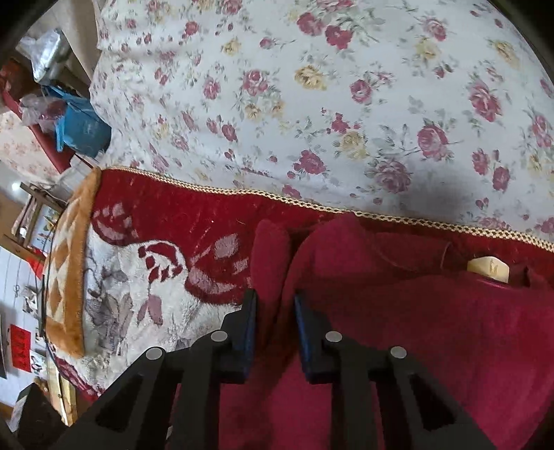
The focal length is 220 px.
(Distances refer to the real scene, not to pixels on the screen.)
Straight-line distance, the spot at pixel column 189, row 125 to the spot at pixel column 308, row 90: 17 centimeters.
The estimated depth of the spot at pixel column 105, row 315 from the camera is 26 centimeters.
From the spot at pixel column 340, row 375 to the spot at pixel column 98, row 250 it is 40 centimeters.
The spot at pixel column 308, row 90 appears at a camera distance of 15 centimeters.
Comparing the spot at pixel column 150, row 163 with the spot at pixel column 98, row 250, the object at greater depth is the spot at pixel column 150, row 163.
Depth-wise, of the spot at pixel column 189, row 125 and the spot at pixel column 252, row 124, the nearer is the spot at pixel column 252, row 124.
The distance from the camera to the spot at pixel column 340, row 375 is 5 centimeters.
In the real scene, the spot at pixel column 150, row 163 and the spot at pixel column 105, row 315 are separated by 30 centimeters, point to point.
